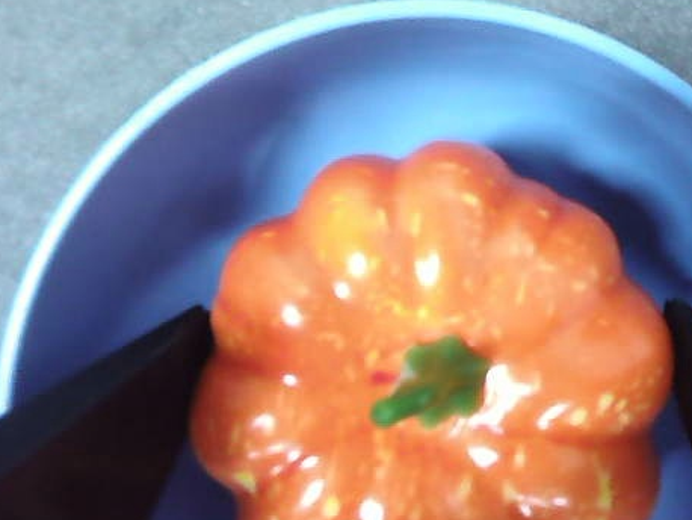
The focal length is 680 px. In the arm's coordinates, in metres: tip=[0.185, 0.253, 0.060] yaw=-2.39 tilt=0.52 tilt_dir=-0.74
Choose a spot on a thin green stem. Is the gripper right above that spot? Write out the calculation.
Thin green stem: at (429, 381)
Where the gripper would land: (442, 326)
Gap right in the picture ≈ -0.001 m
Gap up in the picture ≈ -0.004 m
Picture right, in the arm's axes = (cos(yaw), sin(yaw)) = (cos(-2.39), sin(-2.39)) = (-0.731, -0.683)
Picture up, in the arm's axes = (-sin(yaw), cos(yaw)) = (0.683, -0.731)
Move = gap right × picture right + gap up × picture up = -0.001 × (-0.731, -0.683) + (-0.004) × (0.683, -0.731) = (-0.002, 0.004) m
Target = tip + move = (0.185, 0.253) + (-0.002, 0.004) = (0.183, 0.257) m
Length of the move = √((-0.002)² + 0.004²) = 0.004 m
Lined up (within 0.02 m)? 0.004 < 0.02, so yes
